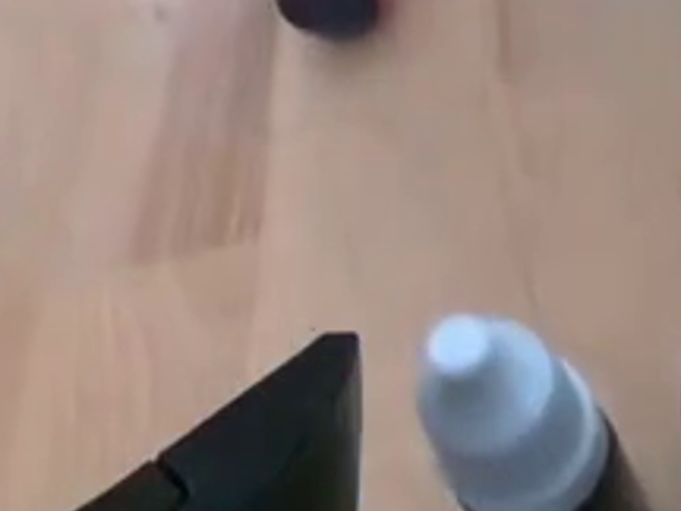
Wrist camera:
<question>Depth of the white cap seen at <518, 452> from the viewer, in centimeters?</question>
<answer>9.9 centimeters</answer>
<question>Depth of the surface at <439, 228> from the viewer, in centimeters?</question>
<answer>16.1 centimeters</answer>
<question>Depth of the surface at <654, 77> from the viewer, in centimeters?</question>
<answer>15.7 centimeters</answer>
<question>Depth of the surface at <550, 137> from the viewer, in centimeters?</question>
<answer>16.0 centimeters</answer>
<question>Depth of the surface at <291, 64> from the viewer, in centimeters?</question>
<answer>19.7 centimeters</answer>
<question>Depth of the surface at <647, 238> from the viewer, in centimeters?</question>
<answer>14.3 centimeters</answer>
